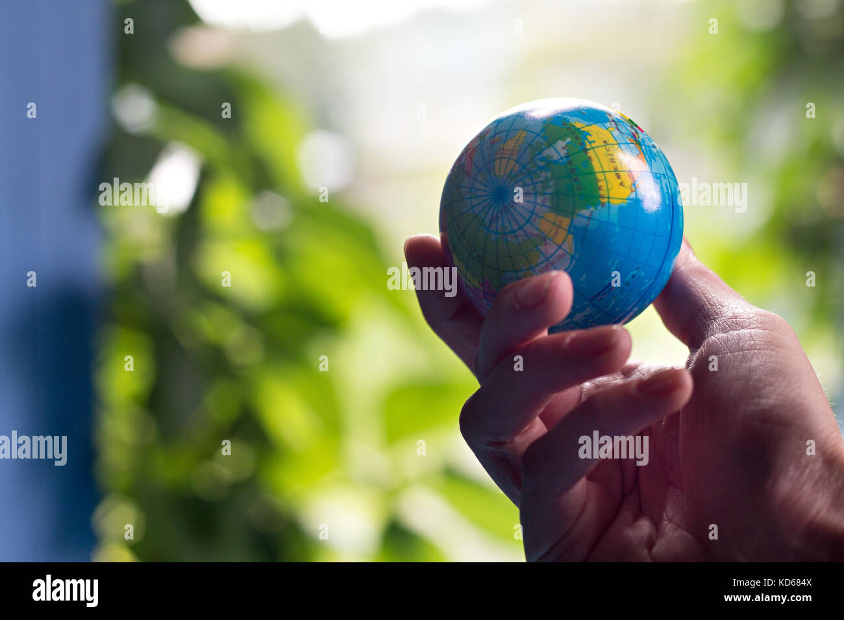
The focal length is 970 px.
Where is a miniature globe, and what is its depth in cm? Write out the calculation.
Position in the image: (563, 208)
Edge pixels: (446, 181), (681, 237)
Size in the image = √((681 - 446)² + (237 - 181)²) = 242 px
Actual size ≈ 6.5 cm
Depth = focal length · actual size / size in the image = 970 · 6.5 / 242 = 26.1 cm
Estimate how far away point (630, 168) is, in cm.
26.3
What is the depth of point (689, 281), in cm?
29.3
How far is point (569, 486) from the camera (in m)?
0.246
